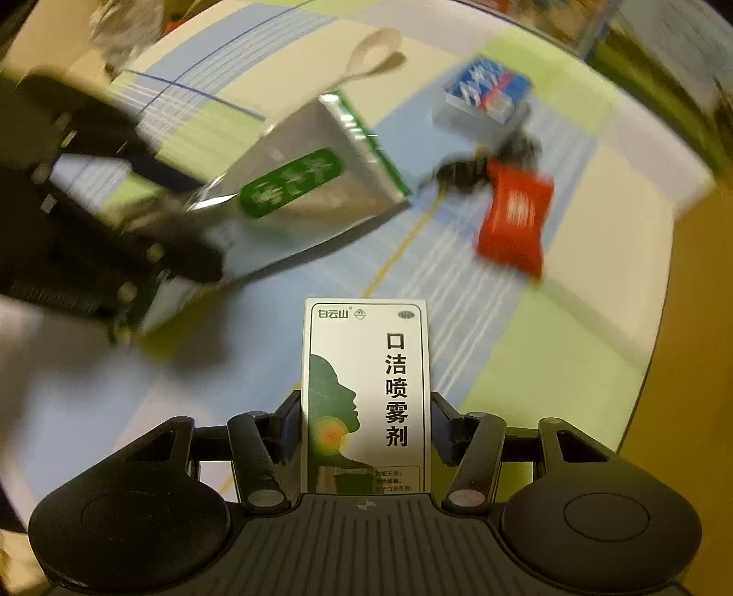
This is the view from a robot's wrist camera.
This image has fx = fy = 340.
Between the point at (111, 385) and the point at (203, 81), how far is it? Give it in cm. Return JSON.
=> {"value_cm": 26.3}
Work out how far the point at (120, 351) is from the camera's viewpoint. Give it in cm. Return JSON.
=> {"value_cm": 16.8}
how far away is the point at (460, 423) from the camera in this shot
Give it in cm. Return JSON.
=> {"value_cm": 9.9}
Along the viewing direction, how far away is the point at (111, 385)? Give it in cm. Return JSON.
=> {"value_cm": 16.3}
